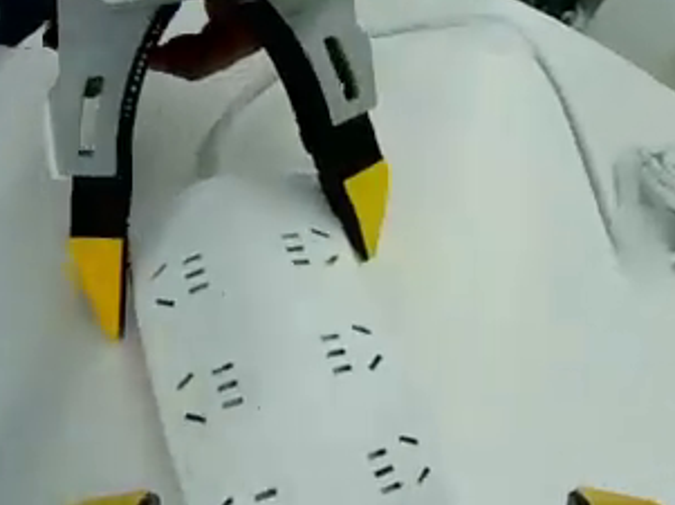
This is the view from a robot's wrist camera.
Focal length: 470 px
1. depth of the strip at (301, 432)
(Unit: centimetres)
Roughly 15 centimetres.
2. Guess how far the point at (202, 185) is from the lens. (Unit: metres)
Roughly 0.19 metres.
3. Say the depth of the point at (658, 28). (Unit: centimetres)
Roughly 149 centimetres.
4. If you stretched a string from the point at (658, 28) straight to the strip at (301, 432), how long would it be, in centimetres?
Roughly 216 centimetres.
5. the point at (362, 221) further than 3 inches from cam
Yes.
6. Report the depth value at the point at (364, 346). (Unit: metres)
Roughly 0.17 metres.
